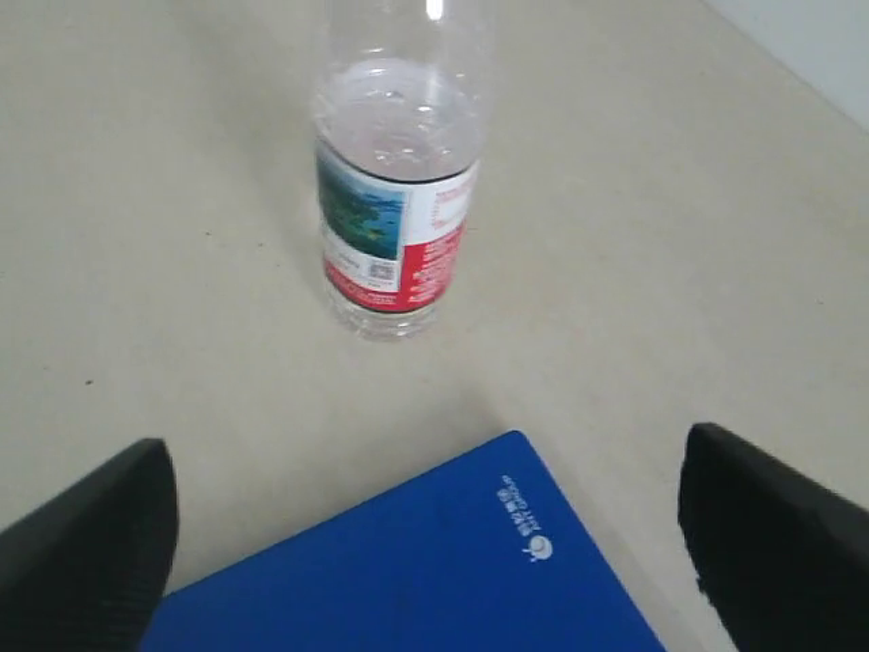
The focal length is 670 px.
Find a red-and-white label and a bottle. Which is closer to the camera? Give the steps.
Red-and-white label: at (390, 231), depth ≈ 24.4 cm
Bottle: at (402, 98), depth ≈ 21.4 cm
Compare the depths: 21.4 < 24.4
Closer: bottle
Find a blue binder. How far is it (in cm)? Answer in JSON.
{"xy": [469, 557], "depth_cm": 27.1}
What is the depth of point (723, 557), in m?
0.106
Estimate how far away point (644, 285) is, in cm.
38.7
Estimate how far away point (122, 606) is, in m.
0.099
